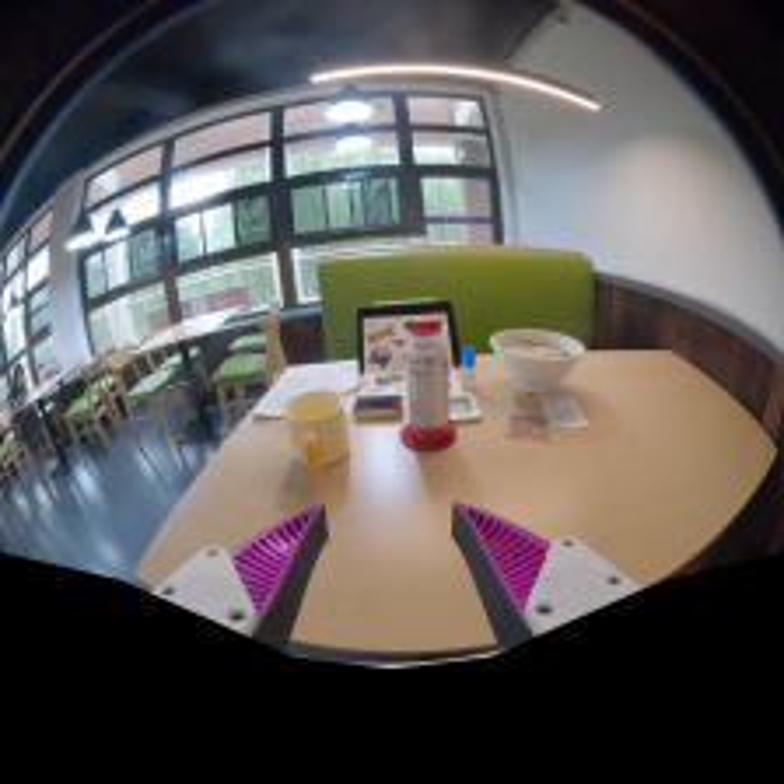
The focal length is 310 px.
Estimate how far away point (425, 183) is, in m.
2.472
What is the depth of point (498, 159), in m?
2.163
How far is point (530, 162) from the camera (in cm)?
165.3
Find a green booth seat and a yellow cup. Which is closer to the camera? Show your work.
Green booth seat: pixel (456, 288), depth ≈ 120.7 cm
Yellow cup: pixel (320, 428), depth ≈ 39.2 cm
Comparison: 39.2 < 120.7
Closer to the camera: yellow cup
